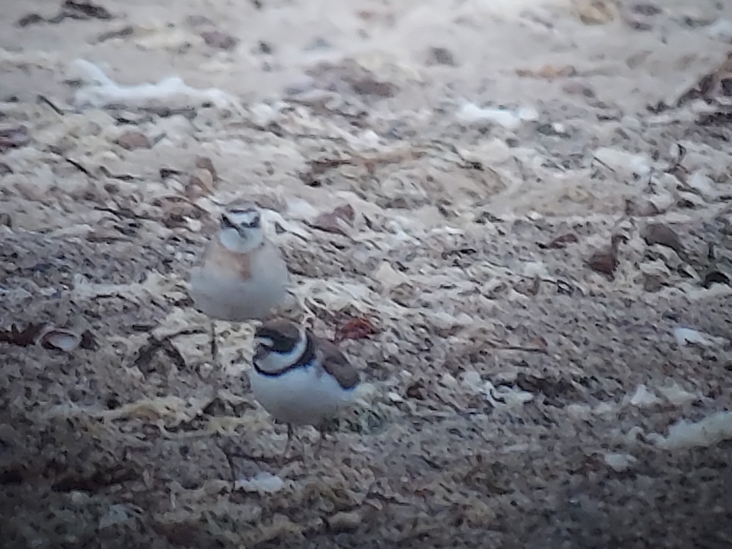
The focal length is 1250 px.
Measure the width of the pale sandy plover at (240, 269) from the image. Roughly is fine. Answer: 8 cm
